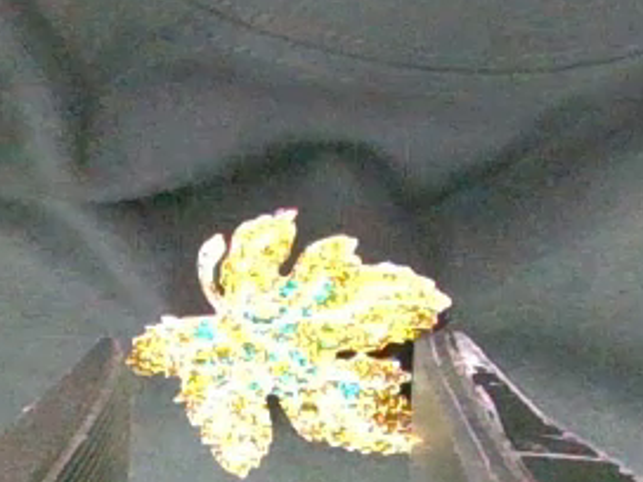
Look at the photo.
**Question:** In this image, is the point at x=31, y=249 over 4 inches away from the camera? Reply YES or NO.
**Answer:** YES

**Question:** checking depth order, the point at x=237, y=277 or the point at x=251, y=46 nearer the camera?
**Answer:** The point at x=237, y=277

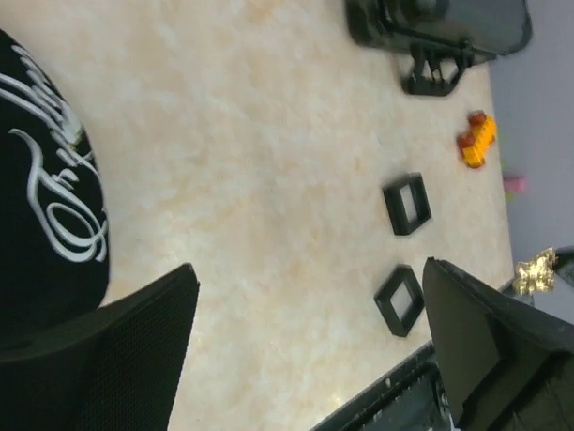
**Question:** In this image, is the point at x=163, y=57 over 6 inches away from the camera? Reply YES or NO.
**Answer:** YES

**Question:** checking depth order, the point at x=31, y=388 or the point at x=521, y=116 nearer the camera?
**Answer:** The point at x=31, y=388

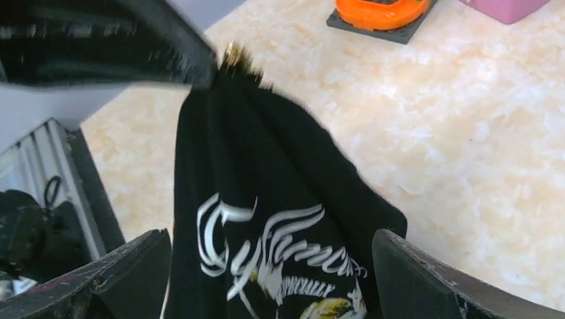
**Question:** In this image, is the point at x=2, y=295 over 10 inches away from the camera? Reply YES or NO.
**Answer:** YES

**Question:** checking depth order, the point at x=292, y=112 or the point at x=450, y=62 nearer the camera?
**Answer:** The point at x=292, y=112

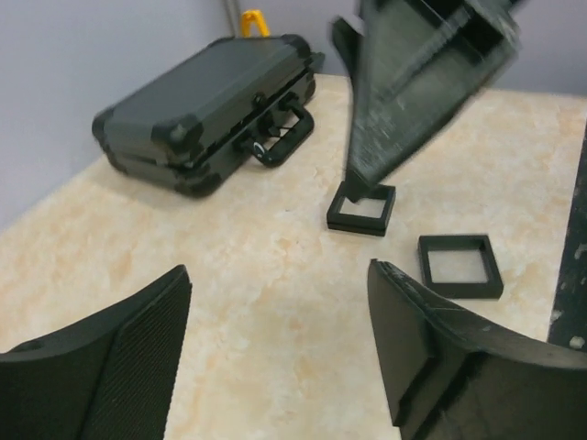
**Question:** In this image, is the point at x=159, y=378 over 9 inches away from the camera? Reply YES or NO.
**Answer:** NO

**Question:** checking depth order, the point at x=119, y=82 or the point at x=34, y=344 nearer the camera?
**Answer:** The point at x=34, y=344

